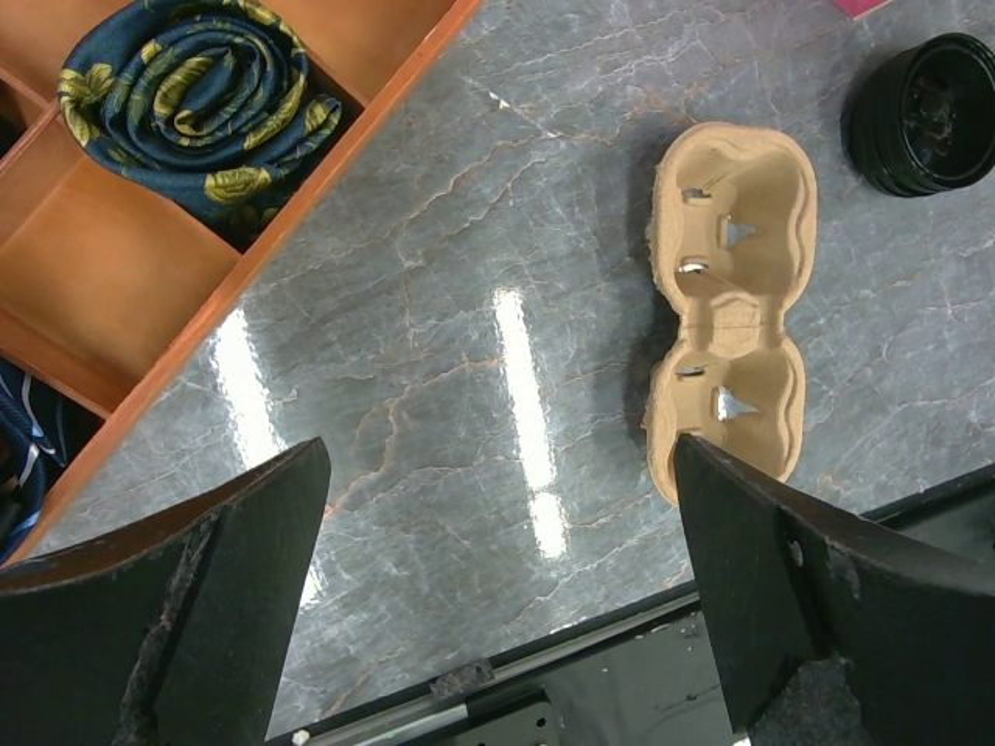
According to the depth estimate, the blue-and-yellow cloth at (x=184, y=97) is 239 mm from the camera.
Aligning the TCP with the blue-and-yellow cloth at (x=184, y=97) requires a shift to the left.
